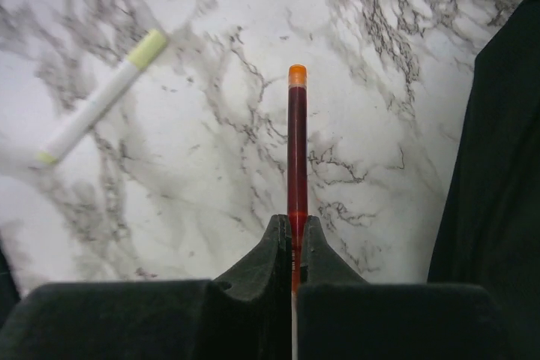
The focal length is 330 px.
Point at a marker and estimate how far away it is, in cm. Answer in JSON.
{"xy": [65, 138], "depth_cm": 23.2}
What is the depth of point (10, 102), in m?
0.247
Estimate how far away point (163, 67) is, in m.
0.242
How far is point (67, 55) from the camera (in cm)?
25.3
